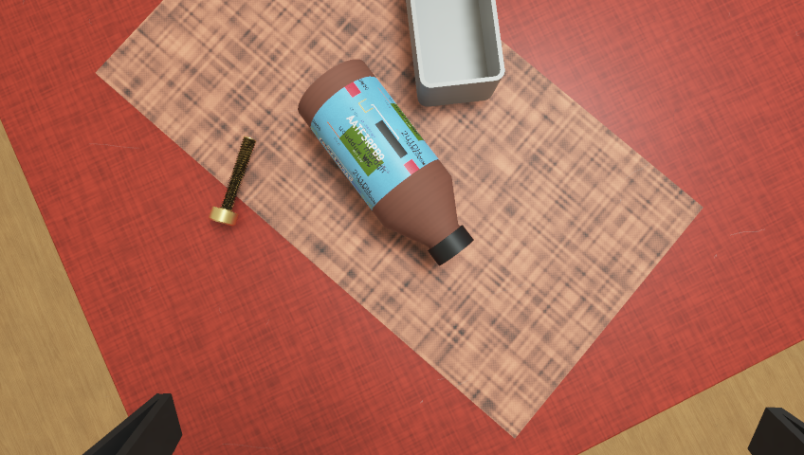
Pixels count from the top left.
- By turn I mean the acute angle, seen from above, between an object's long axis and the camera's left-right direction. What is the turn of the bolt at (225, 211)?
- Approx. 73°
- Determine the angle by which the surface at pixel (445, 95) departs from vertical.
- Approx. 0°
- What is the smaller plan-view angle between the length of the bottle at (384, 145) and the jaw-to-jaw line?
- Approx. 52°
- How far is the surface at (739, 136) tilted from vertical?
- Approx. 90°
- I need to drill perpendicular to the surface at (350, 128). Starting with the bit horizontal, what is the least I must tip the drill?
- Approx. 72°
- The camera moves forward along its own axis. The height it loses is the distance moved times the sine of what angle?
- Approx. 86°
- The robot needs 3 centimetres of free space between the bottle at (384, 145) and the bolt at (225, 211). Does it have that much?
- Yes
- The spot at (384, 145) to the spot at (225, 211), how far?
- Approx. 13 centimetres
